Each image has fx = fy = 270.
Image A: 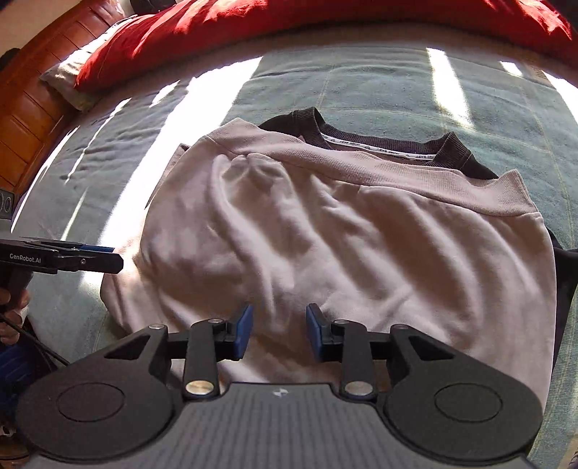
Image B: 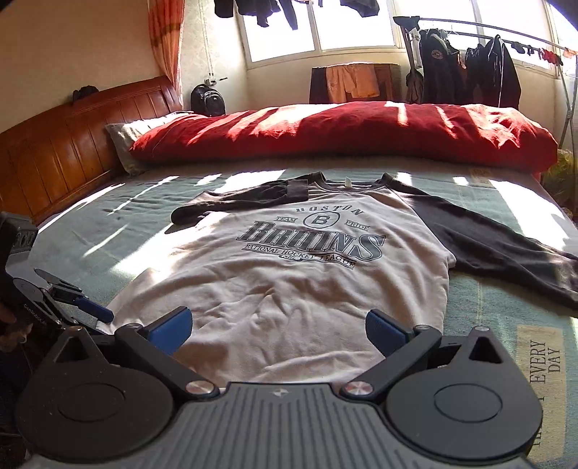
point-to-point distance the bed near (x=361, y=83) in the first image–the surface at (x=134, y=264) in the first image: 38.2 cm.
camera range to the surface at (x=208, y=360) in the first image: 6.9 cm.
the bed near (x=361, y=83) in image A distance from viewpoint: 31.1 cm.
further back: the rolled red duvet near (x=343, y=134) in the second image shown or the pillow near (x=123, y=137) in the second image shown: The pillow.
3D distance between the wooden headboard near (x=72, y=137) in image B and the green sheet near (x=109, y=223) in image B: 91.8 cm.
